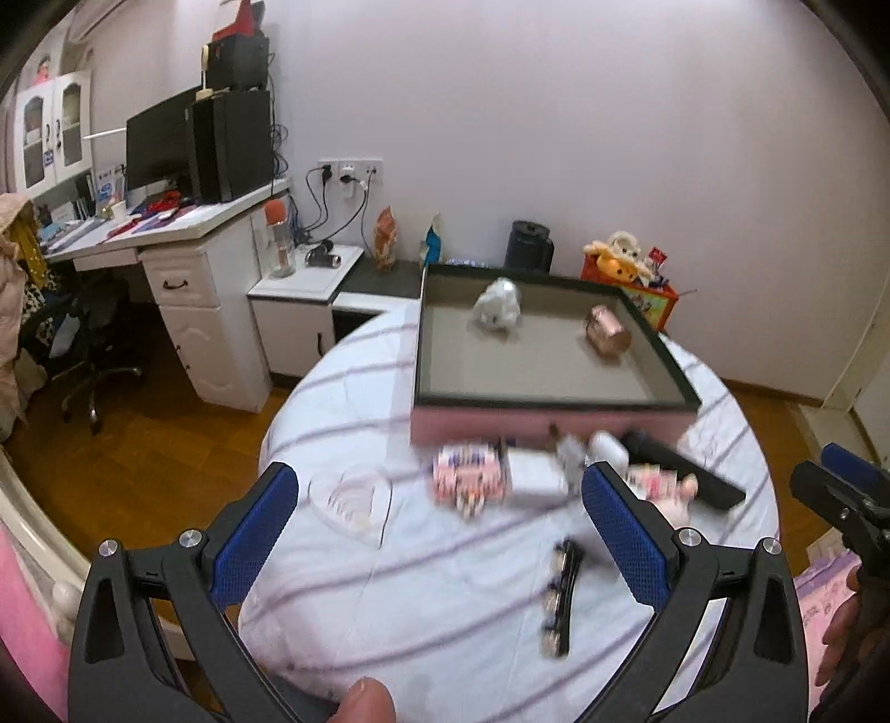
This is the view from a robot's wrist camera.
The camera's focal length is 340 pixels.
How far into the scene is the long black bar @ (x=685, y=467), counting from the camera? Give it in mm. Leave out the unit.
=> 234
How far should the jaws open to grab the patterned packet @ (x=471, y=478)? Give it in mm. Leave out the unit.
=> 57
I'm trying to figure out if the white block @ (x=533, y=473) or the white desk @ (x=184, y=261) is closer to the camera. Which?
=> white block
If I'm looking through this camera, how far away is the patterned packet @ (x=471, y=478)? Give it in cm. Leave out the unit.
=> 24.1
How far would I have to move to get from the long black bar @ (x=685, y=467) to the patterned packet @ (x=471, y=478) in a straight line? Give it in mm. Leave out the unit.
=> 193
